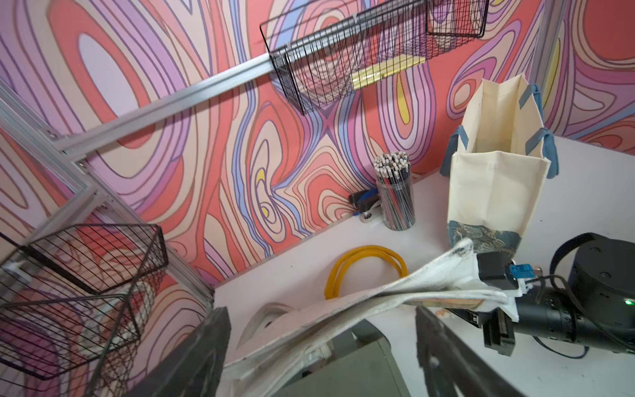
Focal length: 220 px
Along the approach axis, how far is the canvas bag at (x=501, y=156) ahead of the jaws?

About 27.1 centimetres.

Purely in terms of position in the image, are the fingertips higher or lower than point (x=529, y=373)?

In the image, the fingertips appear higher than point (x=529, y=373).

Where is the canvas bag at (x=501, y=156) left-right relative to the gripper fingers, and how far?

My estimate is 28.4 centimetres right.

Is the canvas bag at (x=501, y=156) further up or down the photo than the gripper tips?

In the photo, the canvas bag at (x=501, y=156) appears further up.

